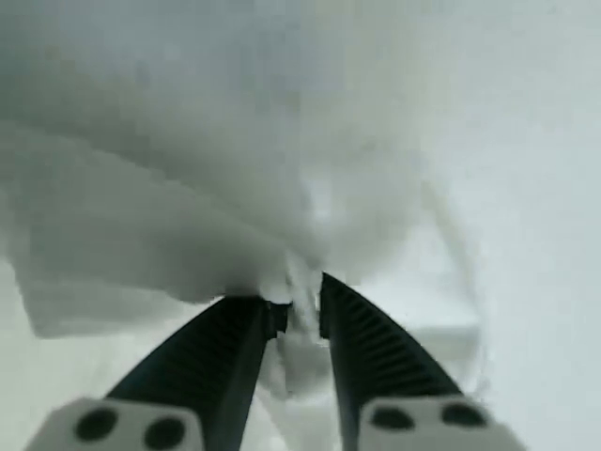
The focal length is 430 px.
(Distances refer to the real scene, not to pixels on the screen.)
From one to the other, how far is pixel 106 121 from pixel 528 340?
0.167 meters

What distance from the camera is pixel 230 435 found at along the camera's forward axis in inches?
3.44

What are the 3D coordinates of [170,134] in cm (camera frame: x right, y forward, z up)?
(-3.8, 12.9, 2.5)

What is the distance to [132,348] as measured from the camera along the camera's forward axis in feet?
0.516

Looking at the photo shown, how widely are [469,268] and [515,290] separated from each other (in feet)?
0.067

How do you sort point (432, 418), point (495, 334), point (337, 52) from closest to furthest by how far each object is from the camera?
point (432, 418)
point (337, 52)
point (495, 334)

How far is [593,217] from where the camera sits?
0.144m

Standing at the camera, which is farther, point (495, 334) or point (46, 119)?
point (495, 334)

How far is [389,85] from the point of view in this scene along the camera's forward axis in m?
0.126

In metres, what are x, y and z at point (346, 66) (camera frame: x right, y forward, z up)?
(0.015, 0.124, 0.044)

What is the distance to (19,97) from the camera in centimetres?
12.4

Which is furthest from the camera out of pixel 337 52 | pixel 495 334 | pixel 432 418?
pixel 495 334

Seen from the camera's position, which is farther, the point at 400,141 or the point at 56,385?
the point at 56,385

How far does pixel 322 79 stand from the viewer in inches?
4.89

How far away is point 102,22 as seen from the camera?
117 mm

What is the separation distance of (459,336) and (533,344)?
1.28 inches

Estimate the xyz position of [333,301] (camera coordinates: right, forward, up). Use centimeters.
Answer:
(1.1, 11.8, -2.3)

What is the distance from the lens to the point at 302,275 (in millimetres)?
139

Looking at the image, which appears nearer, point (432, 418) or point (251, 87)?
point (432, 418)

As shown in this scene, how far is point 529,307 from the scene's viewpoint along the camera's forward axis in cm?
15.8

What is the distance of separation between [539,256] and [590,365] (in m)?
0.056
